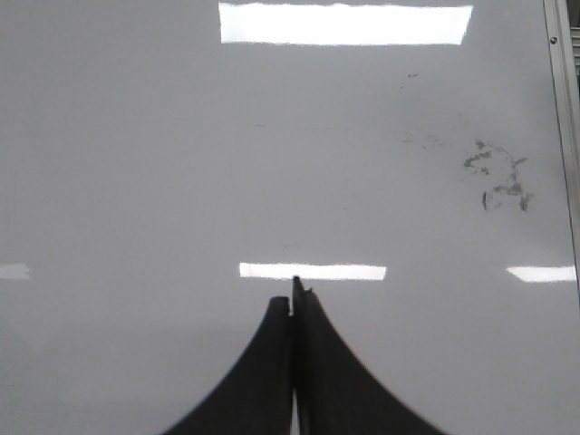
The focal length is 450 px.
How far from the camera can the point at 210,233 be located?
0.349m

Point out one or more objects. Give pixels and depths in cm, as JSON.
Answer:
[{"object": "grey edge strip", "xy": [565, 136], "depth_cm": 36.7}]

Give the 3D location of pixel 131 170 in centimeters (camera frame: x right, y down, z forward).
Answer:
(-12.5, -2.9, 36.0)

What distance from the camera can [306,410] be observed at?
3.15 inches

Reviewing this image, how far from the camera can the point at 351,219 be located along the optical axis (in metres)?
0.352

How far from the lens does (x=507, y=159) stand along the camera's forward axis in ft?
1.193

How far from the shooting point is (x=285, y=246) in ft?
1.138

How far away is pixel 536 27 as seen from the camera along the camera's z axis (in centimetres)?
39.2

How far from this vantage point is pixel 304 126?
1.213 ft

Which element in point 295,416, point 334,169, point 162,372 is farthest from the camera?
point 334,169

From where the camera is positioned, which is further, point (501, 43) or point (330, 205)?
point (501, 43)

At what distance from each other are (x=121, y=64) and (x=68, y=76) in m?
0.045

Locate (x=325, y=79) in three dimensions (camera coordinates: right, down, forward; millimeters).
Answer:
(33, -108, 379)

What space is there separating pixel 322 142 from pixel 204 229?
11.9cm

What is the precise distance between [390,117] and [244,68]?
13.0cm

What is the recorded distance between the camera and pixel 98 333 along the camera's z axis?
1.086 ft

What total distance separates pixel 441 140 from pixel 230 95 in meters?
0.179
